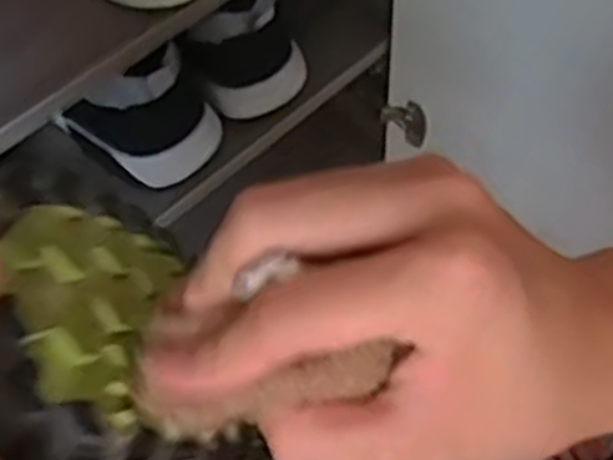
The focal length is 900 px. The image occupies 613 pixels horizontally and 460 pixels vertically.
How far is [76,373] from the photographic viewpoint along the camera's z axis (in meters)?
0.258

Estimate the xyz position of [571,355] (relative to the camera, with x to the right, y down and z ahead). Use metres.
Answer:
(0.077, 0.036, 0.258)

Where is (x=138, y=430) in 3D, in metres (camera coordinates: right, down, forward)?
(-0.046, 0.055, 0.259)

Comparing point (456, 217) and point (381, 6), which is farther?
point (381, 6)

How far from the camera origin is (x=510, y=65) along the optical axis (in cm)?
70.5

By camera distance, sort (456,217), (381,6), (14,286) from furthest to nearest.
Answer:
(381,6), (14,286), (456,217)

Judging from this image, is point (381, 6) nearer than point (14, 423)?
No

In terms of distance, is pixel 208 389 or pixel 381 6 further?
pixel 381 6

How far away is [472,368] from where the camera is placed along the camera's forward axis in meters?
0.243

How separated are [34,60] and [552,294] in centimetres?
46.2

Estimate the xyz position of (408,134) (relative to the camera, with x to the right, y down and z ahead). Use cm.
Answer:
(10.0, -9.5, 87.5)

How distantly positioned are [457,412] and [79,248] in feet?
0.416

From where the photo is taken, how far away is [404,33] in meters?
0.764

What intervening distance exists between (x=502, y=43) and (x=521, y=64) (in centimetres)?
2.3

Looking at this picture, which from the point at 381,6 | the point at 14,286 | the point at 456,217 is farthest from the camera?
the point at 381,6

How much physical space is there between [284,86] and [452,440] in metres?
0.508

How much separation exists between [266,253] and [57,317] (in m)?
0.068

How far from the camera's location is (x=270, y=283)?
23.9 centimetres

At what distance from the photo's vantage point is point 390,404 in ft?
0.853

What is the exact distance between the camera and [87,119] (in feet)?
2.274

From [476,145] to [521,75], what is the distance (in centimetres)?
12.5

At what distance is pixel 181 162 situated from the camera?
0.708 metres

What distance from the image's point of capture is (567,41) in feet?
2.145
